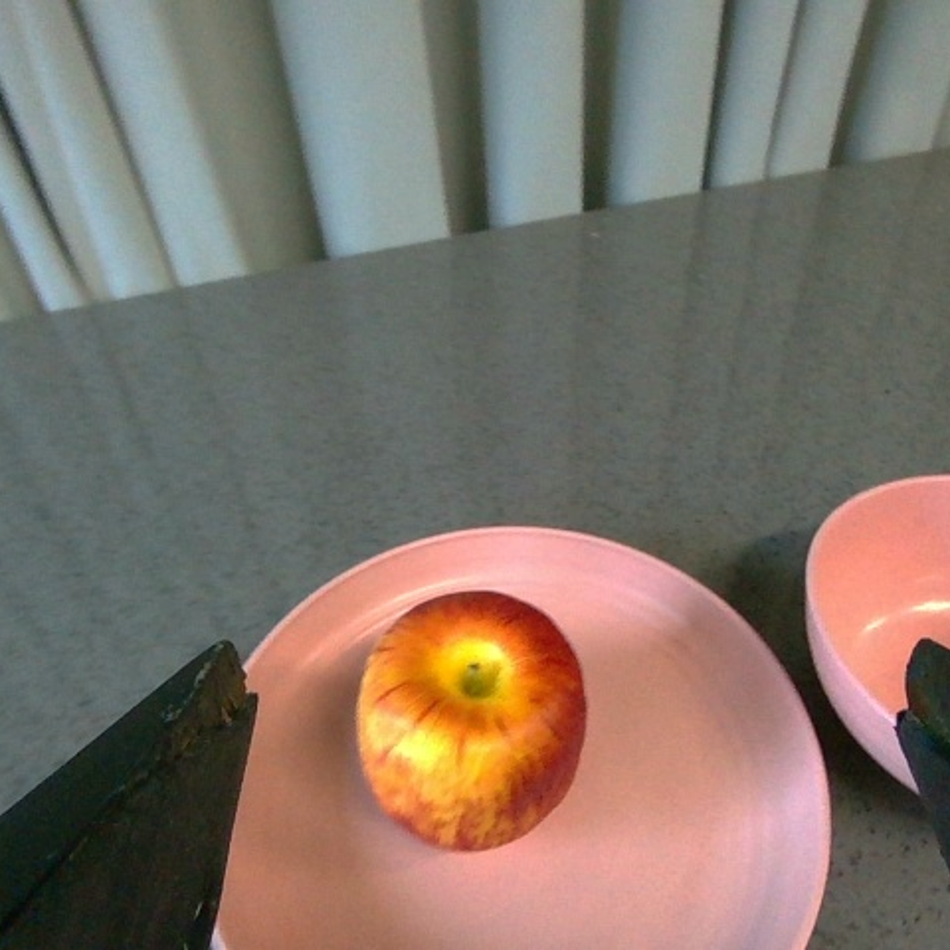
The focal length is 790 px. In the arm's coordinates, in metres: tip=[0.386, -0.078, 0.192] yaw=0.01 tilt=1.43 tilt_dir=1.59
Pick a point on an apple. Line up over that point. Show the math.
Apple: pixel (474, 691)
Spot straight below the gripper: below the image
Offset right in the image ≈ -0.016 m
Offset up in the image ≈ 0.071 m
Image right, in the arm's axes = (cos(yaw), sin(yaw)) = (cos(0.01), sin(0.01)) = (1.000, 0.010)
Image up, in the arm's axes = (-sin(yaw), cos(yaw)) = (-0.010, 1.000)
Move = offset right · image right + offset up · image up = -0.016 · (1.000, 0.010) + 0.071 · (-0.010, 1.000) = (-0.017, 0.071) m
Goal = tip + move = (0.386, -0.078) + (-0.017, 0.071) = (0.369, -0.007) m
Length of the move = √((-0.017)² + 0.071²) = 0.073 m
Lined up to begin with (within 0.02 m)? 0.073 ≥ 0.02, so no
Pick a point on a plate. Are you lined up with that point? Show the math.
Plate: pixel (689, 836)
Spot straight below the gripper: below the image
Offset right in the image ≈ 0.050 m
Offset up in the image ≈ 0.061 m
Image right, in the arm's axes = (cos(yaw), sin(yaw)) = (cos(0.01), sin(0.01)) = (1.000, 0.010)
Image up, in the arm's axes = (-sin(yaw), cos(yaw)) = (-0.010, 1.000)
Move = offset right · image right + offset up · image up = 0.050 · (1.000, 0.010) + 0.061 · (-0.010, 1.000) = (0.049, 0.061) m
Goal = tip + move = (0.386, -0.078) + (0.049, 0.061) = (0.435, -0.017) m
Length of the move = √(0.049² + 0.061²) = 0.078 m
Lined up (within 0.02 m)? 0.078 ≥ 0.02, so no
